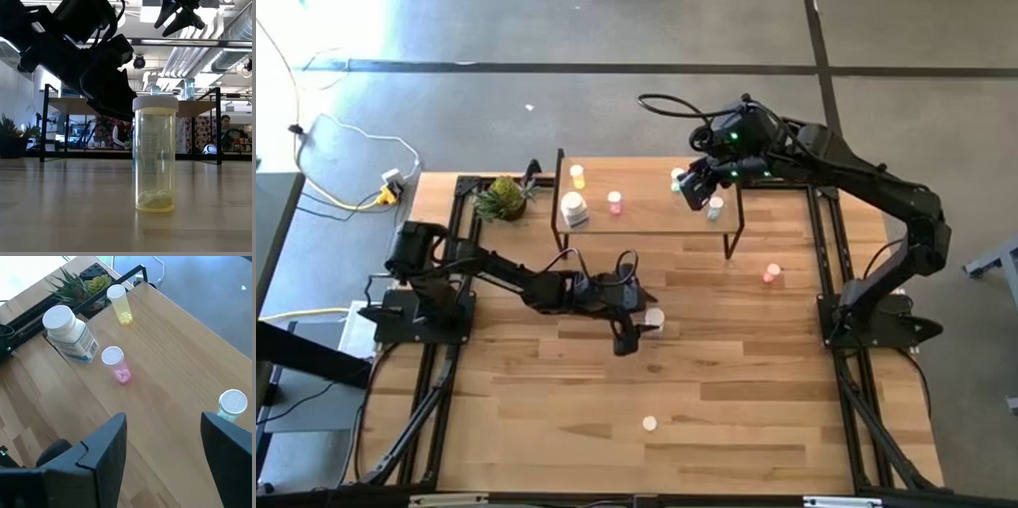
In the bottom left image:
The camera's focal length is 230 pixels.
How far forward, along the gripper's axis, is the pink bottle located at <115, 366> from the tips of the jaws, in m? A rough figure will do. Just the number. 0.17
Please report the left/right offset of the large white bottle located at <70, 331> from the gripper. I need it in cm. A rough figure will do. 11 left
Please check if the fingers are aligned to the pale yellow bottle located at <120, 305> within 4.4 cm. Nope.
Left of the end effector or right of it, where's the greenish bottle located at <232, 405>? right
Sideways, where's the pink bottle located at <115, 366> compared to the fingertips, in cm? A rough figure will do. 5 left
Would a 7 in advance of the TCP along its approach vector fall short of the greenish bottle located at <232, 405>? Nope.
